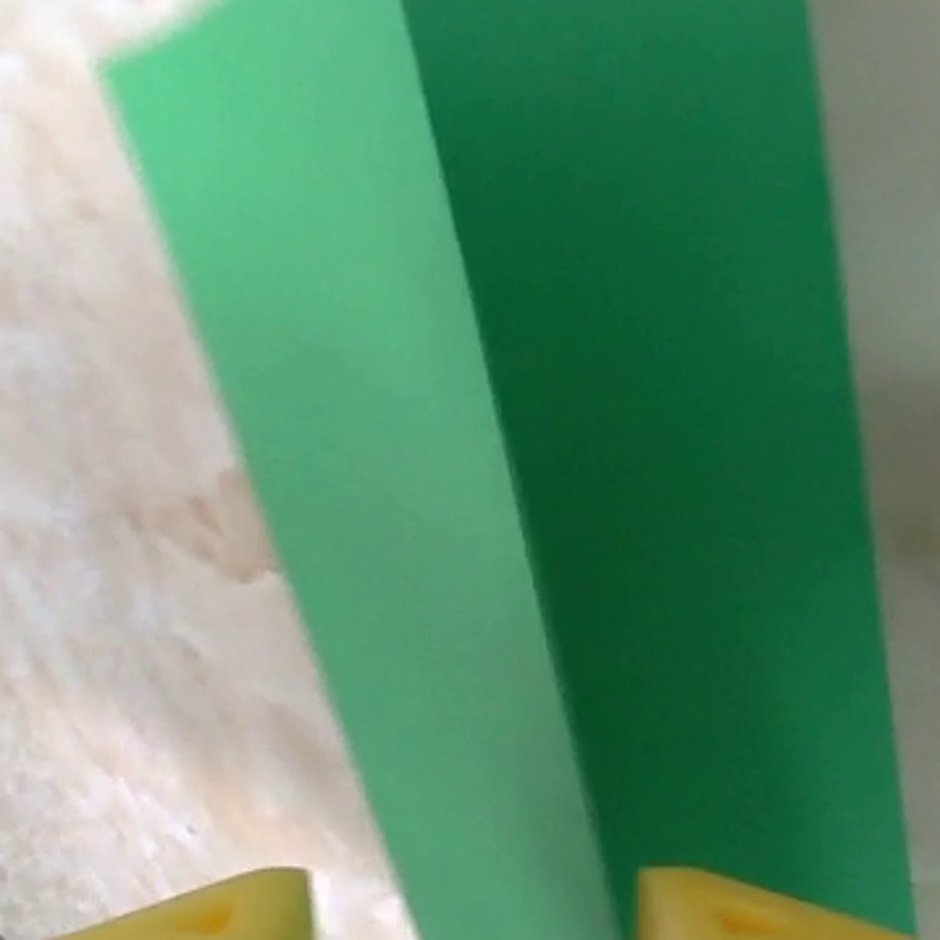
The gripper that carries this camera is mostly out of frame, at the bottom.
Input: What is the separation between the fingertips and the green sheet seen at (641,185) (centimetres)?
Output: Around 7.9 cm.
